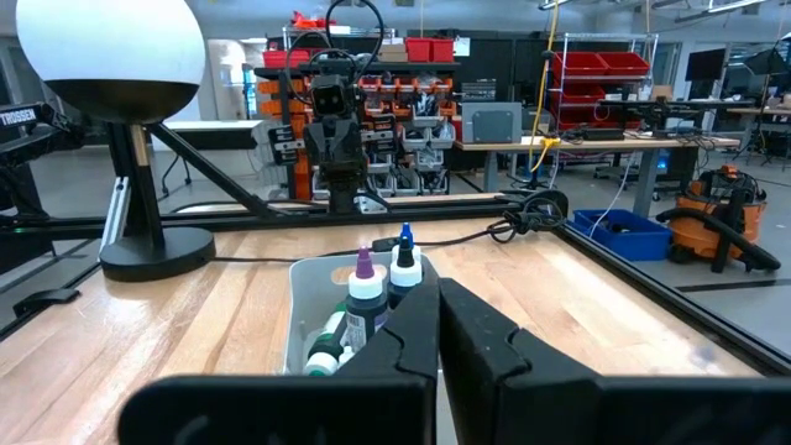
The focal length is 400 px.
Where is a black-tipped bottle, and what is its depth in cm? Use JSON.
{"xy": [404, 267], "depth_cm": 34.4}
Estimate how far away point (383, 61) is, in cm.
215.8
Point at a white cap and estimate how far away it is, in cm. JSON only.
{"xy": [323, 364], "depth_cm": 32.7}
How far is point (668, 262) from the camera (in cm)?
249.9
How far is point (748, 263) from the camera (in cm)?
237.2
